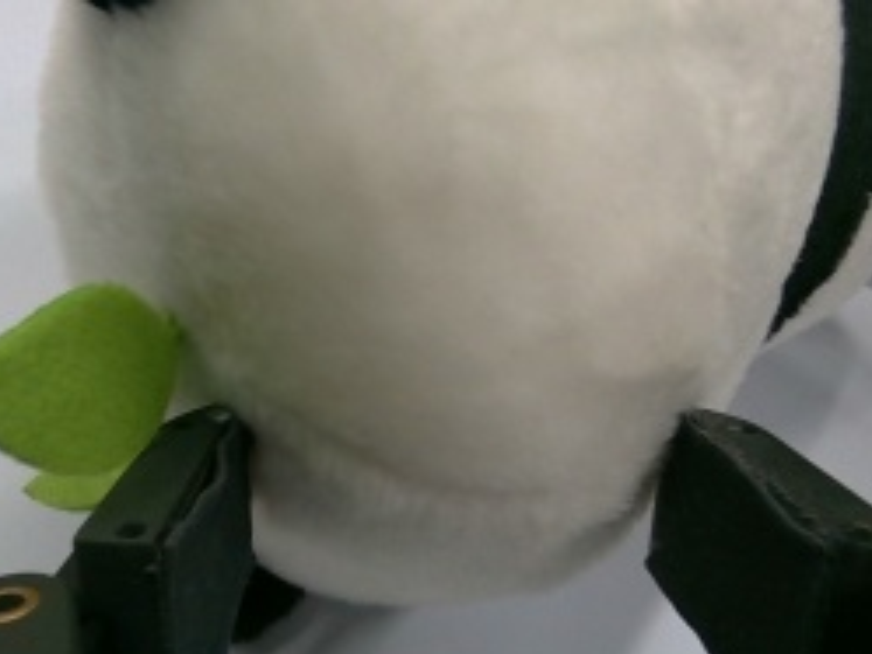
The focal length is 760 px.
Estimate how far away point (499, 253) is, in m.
0.088
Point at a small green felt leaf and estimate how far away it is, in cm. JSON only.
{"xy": [61, 389], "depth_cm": 8.4}
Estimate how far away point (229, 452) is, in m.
0.089
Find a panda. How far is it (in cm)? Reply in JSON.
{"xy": [478, 218], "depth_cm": 8.0}
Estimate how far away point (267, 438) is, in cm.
9.6
